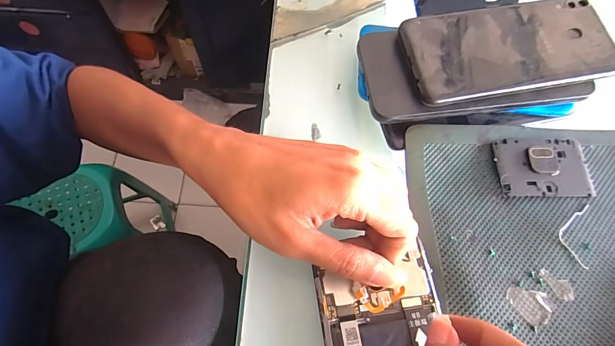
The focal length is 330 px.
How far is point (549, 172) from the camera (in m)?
0.242
